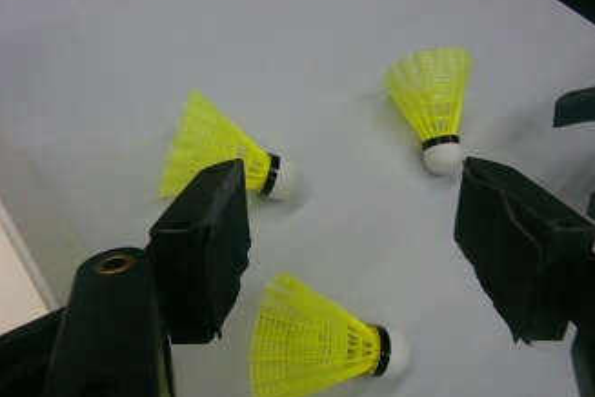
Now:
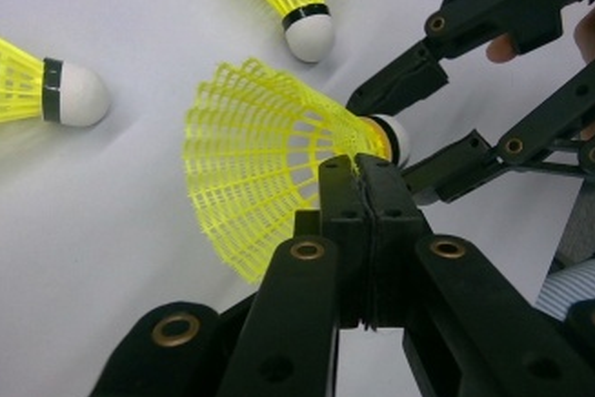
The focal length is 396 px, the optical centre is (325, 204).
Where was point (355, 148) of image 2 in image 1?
hidden
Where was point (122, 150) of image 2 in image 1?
[299, 220]
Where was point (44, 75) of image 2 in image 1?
[270, 164]
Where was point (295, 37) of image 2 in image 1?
[430, 156]
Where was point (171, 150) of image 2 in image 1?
[332, 225]
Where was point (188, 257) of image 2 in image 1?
hidden
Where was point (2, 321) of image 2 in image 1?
hidden
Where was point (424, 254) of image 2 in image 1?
on the gripper
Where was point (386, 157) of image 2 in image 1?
moved
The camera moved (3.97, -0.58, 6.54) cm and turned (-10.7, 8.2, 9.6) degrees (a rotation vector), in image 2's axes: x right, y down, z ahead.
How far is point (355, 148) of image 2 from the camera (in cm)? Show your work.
Same point in image 1: hidden, so can't triangulate
Estimated depth ≈ 13.7 cm
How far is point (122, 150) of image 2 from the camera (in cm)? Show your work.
Same point in image 1: (299, 220)
Lens distortion: small
Without the rotation = (299, 220) rotated by (10.7, -8.2, -9.6) degrees = (238, 155)
Disparity in x = 238 - 122 = 116 px
Pixels from centre = 238 - 325 = -87 px
Depth = (focal length × move right - pixels from centre × move ahead) / disparity = (396 × 3.97 - (-87) × 6.54) / 116 = (1572.12 - (-568.98)) / 116 = 2141.1 / 116 = 18.5 cm
